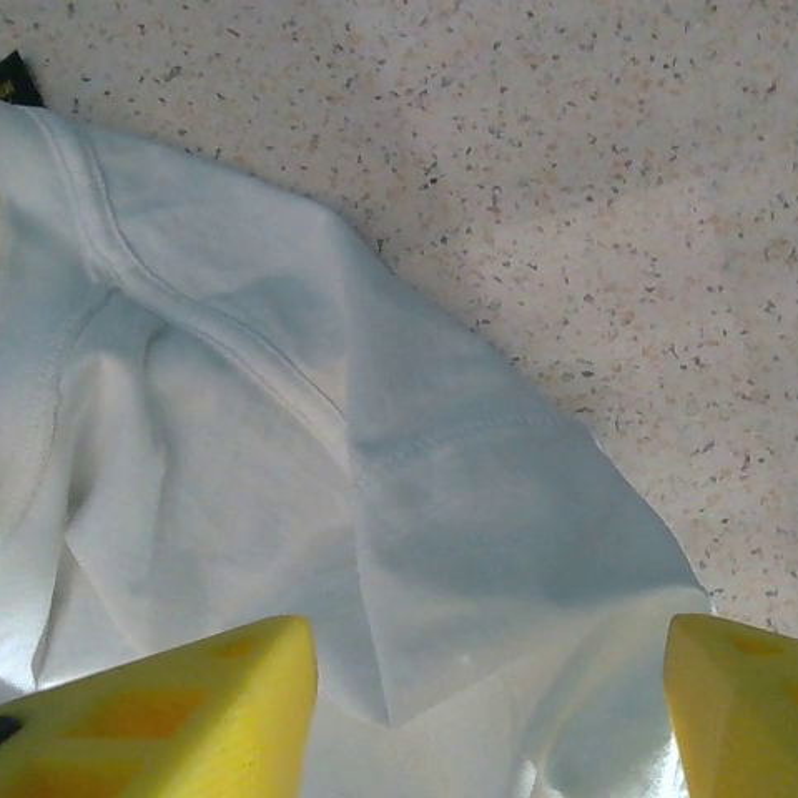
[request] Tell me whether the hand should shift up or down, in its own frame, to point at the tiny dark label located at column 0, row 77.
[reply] up
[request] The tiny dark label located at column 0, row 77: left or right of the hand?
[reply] left
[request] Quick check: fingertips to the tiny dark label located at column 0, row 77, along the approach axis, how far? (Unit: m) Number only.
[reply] 0.193
